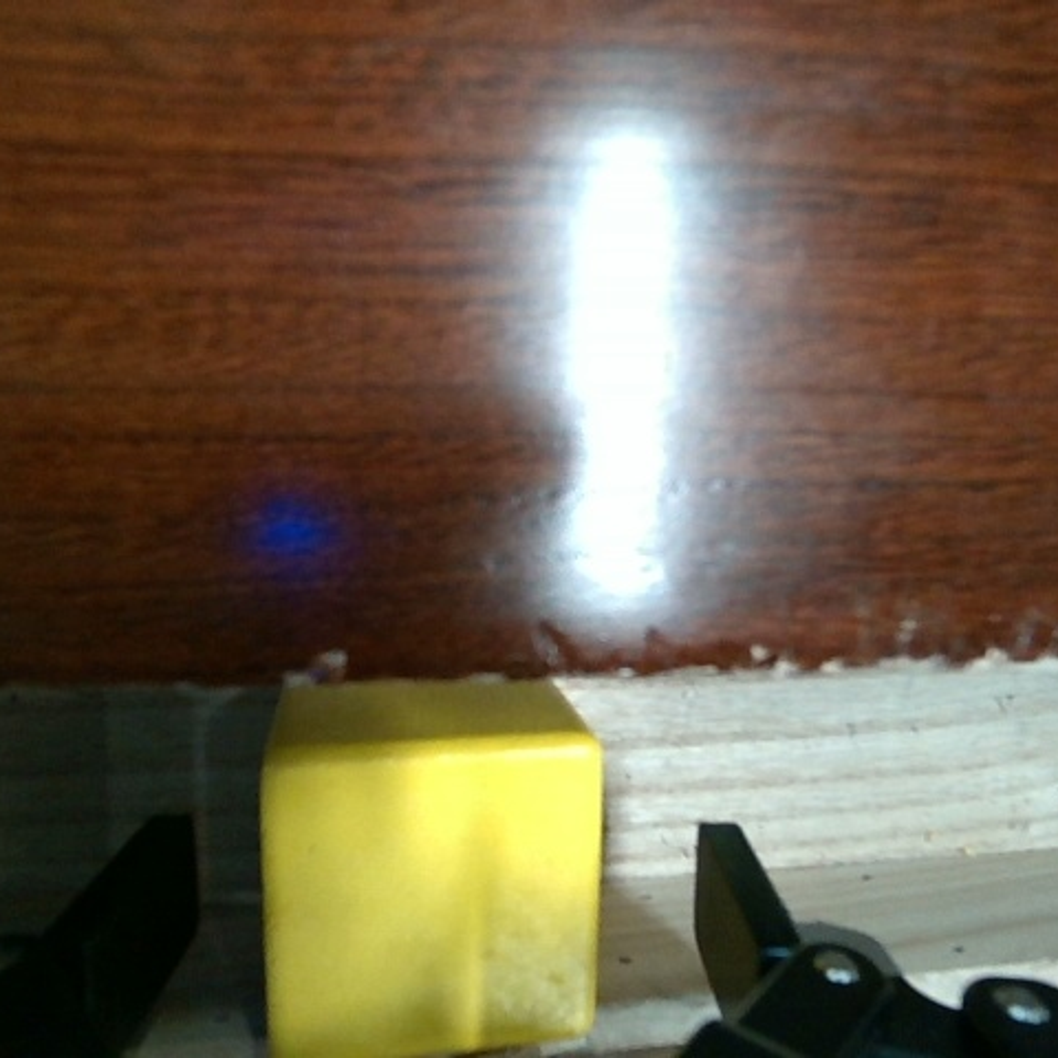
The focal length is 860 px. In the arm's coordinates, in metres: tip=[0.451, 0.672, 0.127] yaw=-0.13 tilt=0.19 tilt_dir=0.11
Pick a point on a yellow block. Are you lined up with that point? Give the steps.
Yellow block: at (426, 862)
Where the gripper would land: (454, 842)
Offset right in the picture ≈ -0.008 m
Offset up in the picture ≈ 0.014 m, ignoring height (the point only appears below the landing spot because of the viewpoint)
Picture right, in the arm's axes = (cos(yaw), sin(yaw)) = (cos(-0.13), sin(-0.13)) = (0.992, -0.130)
Picture up, in the arm's axes = (-sin(yaw), cos(yaw)) = (0.130, 0.992)
Move = offset right × picture right + offset up × picture up = -0.008 × (0.992, -0.130) + 0.014 × (0.130, 0.992) = (-0.006, 0.015) m
New position = tip + move = (0.451, 0.672) + (-0.006, 0.015) = (0.445, 0.687) m
Distance to move = √((-0.006)² + 0.015²) = 0.016 m
Lined up (within 0.02 m)? 0.016 < 0.02, so yes
